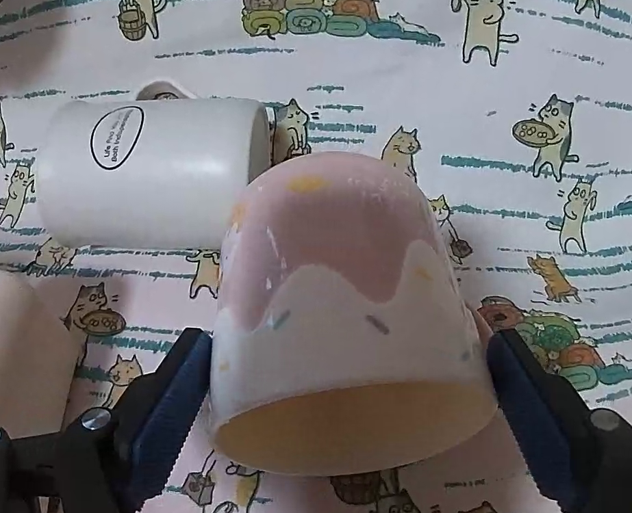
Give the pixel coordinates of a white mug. (x=146, y=176)
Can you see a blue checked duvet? Nope
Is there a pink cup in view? Yep
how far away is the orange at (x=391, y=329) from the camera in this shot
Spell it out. No orange in this image
